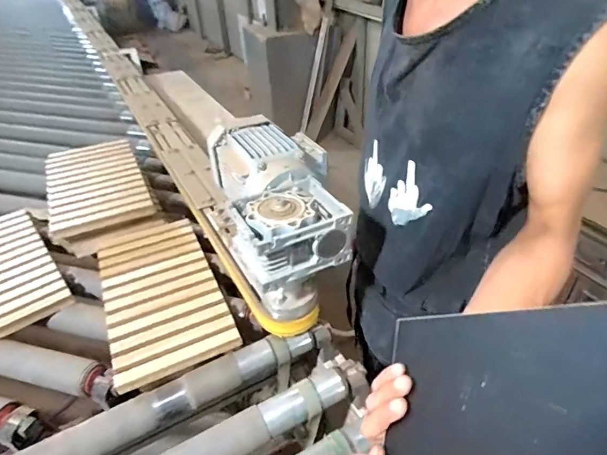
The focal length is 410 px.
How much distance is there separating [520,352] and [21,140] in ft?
5.863

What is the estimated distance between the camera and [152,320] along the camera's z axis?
684 mm

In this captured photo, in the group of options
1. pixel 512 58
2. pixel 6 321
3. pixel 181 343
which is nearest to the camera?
pixel 512 58

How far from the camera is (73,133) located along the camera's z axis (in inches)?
65.37

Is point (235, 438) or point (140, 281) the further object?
point (140, 281)

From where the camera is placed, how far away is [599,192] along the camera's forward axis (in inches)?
49.56

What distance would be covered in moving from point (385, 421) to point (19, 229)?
35.45 inches

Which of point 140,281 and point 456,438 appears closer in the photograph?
point 456,438

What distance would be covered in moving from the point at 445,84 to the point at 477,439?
0.395 metres

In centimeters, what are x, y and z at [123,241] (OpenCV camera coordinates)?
(-36.5, 2.9, 85.7)

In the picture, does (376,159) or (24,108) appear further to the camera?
(24,108)

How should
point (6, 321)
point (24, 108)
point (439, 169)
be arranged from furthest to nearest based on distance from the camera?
point (24, 108), point (6, 321), point (439, 169)

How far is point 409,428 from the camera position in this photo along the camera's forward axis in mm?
376

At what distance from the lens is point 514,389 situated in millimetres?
297

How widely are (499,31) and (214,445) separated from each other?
2.052 feet

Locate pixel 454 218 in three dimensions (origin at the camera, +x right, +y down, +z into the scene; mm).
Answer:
(210, -13, 551)

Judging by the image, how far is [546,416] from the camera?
272mm

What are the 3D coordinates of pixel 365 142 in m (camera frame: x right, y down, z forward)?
(0.107, -0.144, 0.684)

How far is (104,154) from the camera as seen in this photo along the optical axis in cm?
103.8

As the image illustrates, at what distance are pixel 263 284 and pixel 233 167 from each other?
0.242 meters

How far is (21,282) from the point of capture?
801mm

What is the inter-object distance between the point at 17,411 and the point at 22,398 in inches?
2.37

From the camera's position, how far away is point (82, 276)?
816mm
